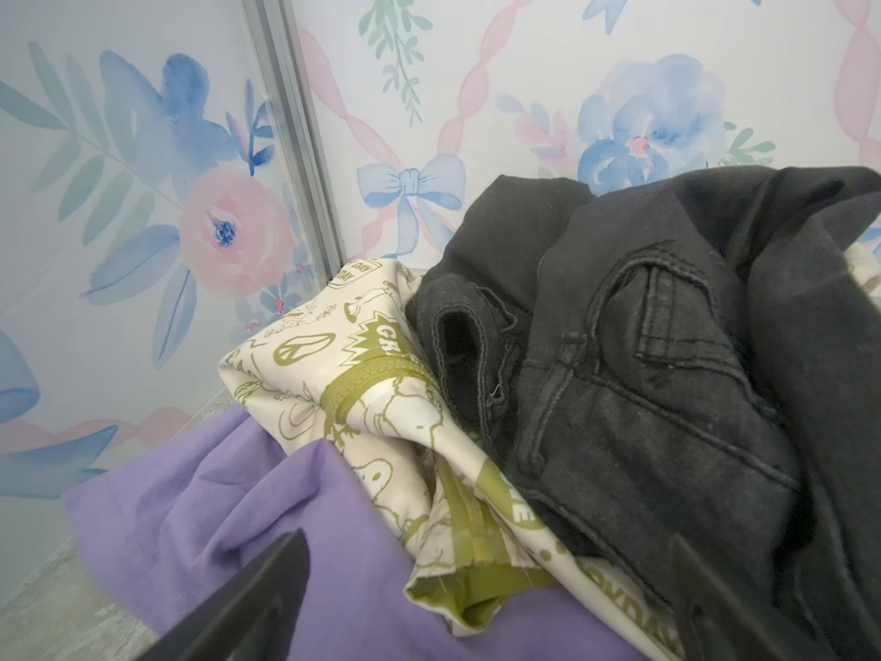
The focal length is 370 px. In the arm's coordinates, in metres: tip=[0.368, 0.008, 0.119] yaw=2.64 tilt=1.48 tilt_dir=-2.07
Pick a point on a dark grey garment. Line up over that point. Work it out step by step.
Dark grey garment: at (723, 406)
Where the gripper would land: (487, 656)
Gap right in the image ≈ 0.070 m
Gap up in the image ≈ 0.027 m
Image right, in the arm's axes = (cos(yaw), sin(yaw)) = (cos(2.64), sin(2.64)) = (-0.877, 0.481)
Image up, in the arm's axes = (-sin(yaw), cos(yaw)) = (-0.481, -0.877)
Move = gap right × image right + gap up × image up = 0.070 × (-0.877, 0.481) + 0.027 × (-0.481, -0.877) = (-0.074, 0.010) m
Target = tip + move = (0.368, 0.008) + (-0.074, 0.010) = (0.294, 0.018) m
Length of the move = √((-0.074)² + 0.010²) = 0.075 m
Lined up to begin with (within 0.02 m)? 0.075 ≥ 0.02, so no
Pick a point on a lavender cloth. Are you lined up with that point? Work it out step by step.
Lavender cloth: at (171, 521)
Where the gripper would land: (487, 656)
Gap right in the image ≈ -0.150 m
Gap up in the image ≈ 0.056 m
Image right, in the arm's axes = (cos(yaw), sin(yaw)) = (cos(2.64), sin(2.64)) = (-0.877, 0.481)
Image up, in the arm's axes = (-sin(yaw), cos(yaw)) = (-0.481, -0.877)
Move = gap right × image right + gap up × image up = -0.150 × (-0.877, 0.481) + 0.056 × (-0.481, -0.877) = (0.105, -0.121) m
Target = tip + move = (0.368, 0.008) + (0.105, -0.121) = (0.473, -0.113) m
Length of the move = √(0.105² + (-0.121)²) = 0.160 m
Lined up (within 0.02 m)? 0.160 ≥ 0.02, so no
